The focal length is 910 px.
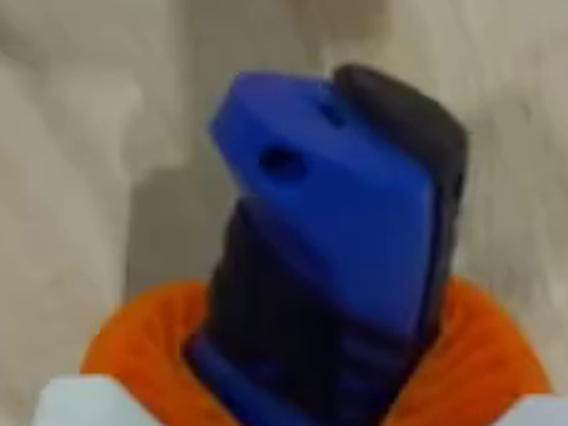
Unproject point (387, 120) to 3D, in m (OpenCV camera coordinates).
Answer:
(0.018, -0.016, 0.159)

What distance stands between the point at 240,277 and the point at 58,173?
11.8 centimetres

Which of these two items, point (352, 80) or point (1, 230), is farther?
point (1, 230)

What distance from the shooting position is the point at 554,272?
0.302 m

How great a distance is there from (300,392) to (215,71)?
0.122 meters

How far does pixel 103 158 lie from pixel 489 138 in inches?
4.58

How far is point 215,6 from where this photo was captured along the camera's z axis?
255mm

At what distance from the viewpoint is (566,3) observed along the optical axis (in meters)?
0.267

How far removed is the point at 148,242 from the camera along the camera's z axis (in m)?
0.280

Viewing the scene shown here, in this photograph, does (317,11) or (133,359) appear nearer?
(133,359)

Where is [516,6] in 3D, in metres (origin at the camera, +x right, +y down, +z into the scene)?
(0.067, -0.060, 0.265)

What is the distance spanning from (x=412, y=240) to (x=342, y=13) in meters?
0.117

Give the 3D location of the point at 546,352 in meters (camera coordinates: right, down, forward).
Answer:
(0.091, 0.049, 0.315)

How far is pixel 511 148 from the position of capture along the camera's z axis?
282 millimetres

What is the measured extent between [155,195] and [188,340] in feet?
0.352

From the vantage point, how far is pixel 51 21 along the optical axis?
0.822 ft

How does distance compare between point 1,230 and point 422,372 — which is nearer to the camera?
point 422,372

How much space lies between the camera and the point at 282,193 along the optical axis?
0.154m

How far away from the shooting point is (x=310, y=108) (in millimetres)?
160

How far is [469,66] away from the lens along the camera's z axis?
0.270m

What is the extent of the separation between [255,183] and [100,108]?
11.8 cm
